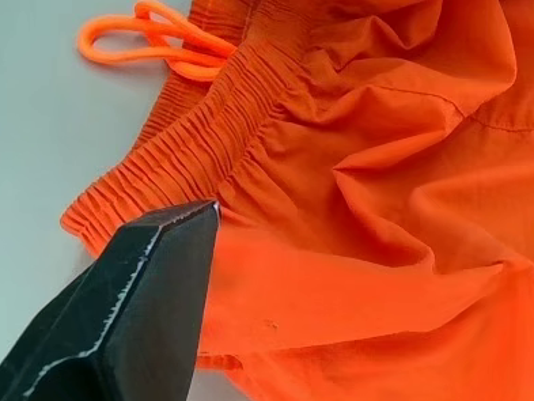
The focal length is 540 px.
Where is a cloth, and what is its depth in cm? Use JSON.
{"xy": [443, 75], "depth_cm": 19.8}
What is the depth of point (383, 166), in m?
0.187
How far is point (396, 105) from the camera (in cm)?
19.1
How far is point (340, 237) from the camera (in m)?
0.174
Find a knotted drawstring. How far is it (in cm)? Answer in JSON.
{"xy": [196, 65], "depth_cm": 19.8}
